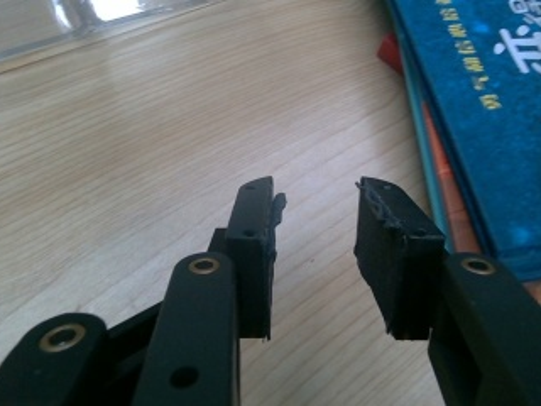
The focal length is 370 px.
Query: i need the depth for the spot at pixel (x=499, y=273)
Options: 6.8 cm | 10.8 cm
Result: 6.8 cm
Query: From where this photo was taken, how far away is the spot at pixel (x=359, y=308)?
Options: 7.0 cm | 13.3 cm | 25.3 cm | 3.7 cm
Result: 13.3 cm
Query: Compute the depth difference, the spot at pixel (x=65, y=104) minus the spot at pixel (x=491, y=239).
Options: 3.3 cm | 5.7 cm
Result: 3.3 cm
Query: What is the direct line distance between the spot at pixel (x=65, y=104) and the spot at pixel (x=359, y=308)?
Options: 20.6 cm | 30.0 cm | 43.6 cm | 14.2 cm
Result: 14.2 cm
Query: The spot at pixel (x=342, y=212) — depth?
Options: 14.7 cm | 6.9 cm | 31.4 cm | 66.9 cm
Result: 14.7 cm
